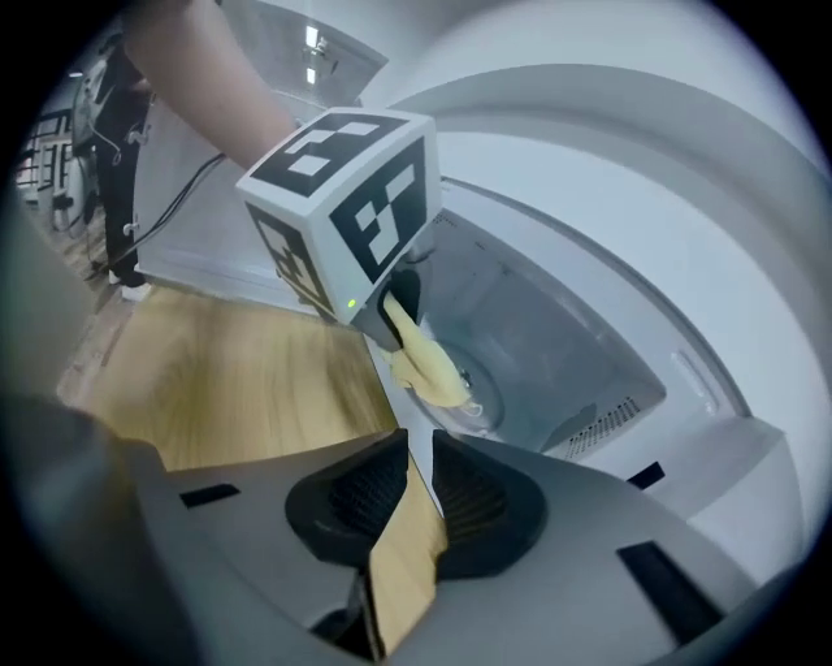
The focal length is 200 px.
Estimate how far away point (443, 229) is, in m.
0.26
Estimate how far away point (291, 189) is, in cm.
6.2
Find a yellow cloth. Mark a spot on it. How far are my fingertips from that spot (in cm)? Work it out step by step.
Where the fingertips would meet: at (405, 425), depth ≈ 10.7 cm
Yellow cloth: at (420, 366), depth ≈ 19.7 cm
Forward = object depth − fingertip depth = 19.7 − 10.7 = 9.0 cm
Right of the fingertips ≈ 1.0 cm
Down from the fingertips ≈ -2.0 cm
Distance = √(forward² + right² + down²) = √(9.0² + 1.0² + (-2.0)²) = 9.3 cm
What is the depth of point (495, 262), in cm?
35.7
